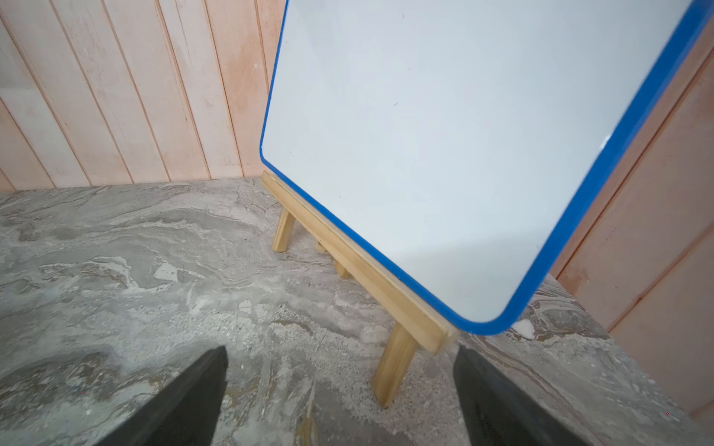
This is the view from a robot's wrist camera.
Q1. Between pixel (48, 383) and pixel (234, 190), how far is it? I need it in inches.
A1. 11.3

Q2. Quick one: depth of pixel (602, 355)? I need it in inches.
A2. 8.0

Q3. Compare pixel (238, 199) with pixel (468, 339): which one is closer to the camera?
A3. pixel (468, 339)

